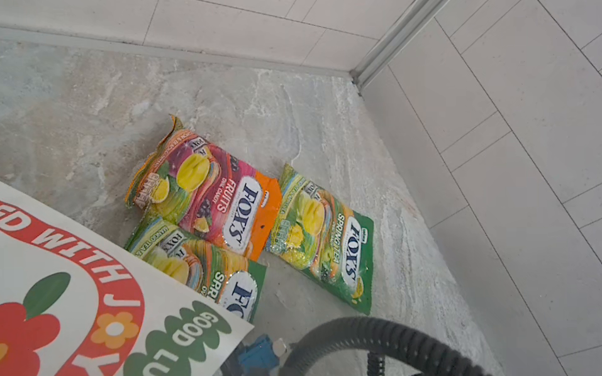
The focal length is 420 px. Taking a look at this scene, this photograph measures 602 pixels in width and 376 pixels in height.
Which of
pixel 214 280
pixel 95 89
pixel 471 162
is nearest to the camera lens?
pixel 214 280

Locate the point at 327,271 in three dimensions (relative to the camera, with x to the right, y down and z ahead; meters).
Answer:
(0.029, 0.094, 0.538)

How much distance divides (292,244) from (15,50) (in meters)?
0.383

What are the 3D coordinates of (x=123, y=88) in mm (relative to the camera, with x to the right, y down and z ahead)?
(-225, -117, 503)

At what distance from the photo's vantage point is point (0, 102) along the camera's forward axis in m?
0.408

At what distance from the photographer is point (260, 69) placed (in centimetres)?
66.3

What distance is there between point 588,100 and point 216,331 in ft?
2.021

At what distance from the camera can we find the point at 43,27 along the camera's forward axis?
480 millimetres

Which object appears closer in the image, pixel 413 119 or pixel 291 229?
pixel 291 229

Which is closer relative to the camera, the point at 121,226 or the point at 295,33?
the point at 121,226

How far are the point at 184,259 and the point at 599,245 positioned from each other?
54.9 centimetres

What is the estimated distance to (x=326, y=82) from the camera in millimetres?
769

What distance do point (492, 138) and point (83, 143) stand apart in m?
0.598

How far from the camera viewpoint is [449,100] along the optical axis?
0.737 m

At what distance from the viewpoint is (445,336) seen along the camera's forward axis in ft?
2.052

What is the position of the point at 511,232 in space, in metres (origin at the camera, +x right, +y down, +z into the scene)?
(0.321, 0.061, 0.691)

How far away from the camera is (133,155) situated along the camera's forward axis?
47.0cm

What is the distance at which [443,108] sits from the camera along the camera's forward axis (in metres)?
0.747

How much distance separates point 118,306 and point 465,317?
23.81 inches

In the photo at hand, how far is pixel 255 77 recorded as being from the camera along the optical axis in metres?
0.648

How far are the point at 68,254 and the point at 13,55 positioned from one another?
373mm

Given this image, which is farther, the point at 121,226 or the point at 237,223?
the point at 237,223

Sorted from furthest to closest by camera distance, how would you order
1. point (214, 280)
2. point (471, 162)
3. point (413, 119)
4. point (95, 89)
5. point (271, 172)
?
1. point (413, 119)
2. point (471, 162)
3. point (271, 172)
4. point (95, 89)
5. point (214, 280)
